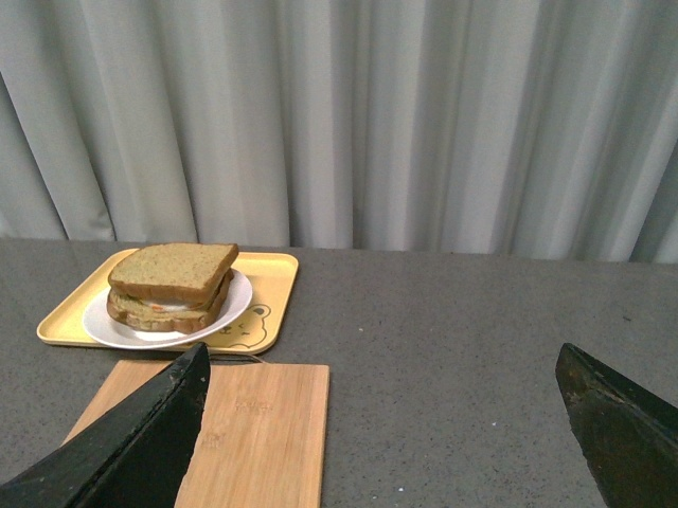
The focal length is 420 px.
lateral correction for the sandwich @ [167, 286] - left
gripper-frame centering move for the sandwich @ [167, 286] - left: 21 centimeters, then down: 20 centimeters
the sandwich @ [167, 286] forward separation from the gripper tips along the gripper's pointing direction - 33 centimeters
